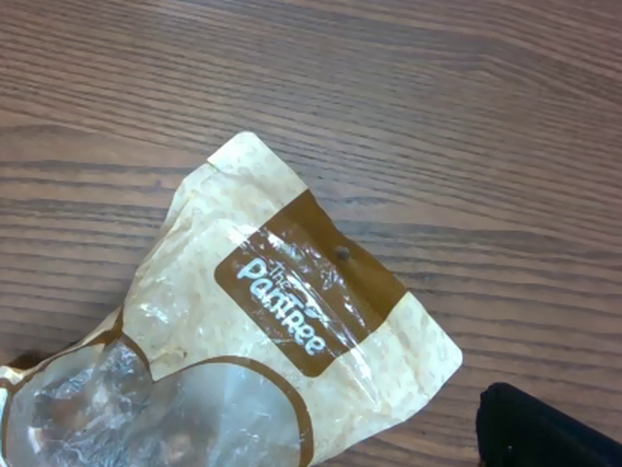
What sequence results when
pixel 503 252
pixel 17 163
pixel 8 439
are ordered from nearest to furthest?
pixel 8 439 → pixel 17 163 → pixel 503 252

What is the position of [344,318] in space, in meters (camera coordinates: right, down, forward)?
(0.014, 0.039, 0.228)

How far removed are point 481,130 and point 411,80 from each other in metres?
0.05

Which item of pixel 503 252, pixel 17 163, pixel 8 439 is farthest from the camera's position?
pixel 503 252

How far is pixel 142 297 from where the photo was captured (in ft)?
0.68

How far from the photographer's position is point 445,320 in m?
0.27

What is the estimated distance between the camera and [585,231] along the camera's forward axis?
283 mm

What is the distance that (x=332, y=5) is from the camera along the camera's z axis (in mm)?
267

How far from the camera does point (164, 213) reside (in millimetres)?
248

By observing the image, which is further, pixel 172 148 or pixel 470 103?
pixel 470 103

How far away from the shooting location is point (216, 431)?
218 mm

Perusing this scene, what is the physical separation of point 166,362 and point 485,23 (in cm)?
24.4

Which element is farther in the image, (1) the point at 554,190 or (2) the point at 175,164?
(1) the point at 554,190

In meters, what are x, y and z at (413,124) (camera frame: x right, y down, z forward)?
(0.054, -0.059, 0.271)

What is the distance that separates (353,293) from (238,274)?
53mm

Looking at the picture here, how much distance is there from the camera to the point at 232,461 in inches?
8.63

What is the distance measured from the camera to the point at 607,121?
288 millimetres

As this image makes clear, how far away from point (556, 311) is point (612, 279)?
35 mm

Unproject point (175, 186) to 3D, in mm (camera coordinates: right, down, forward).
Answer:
(-71, -25, 249)

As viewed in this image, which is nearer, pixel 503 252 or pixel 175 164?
pixel 175 164

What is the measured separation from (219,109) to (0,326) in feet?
0.53

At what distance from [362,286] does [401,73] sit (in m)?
0.12

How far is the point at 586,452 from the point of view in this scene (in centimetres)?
7.3
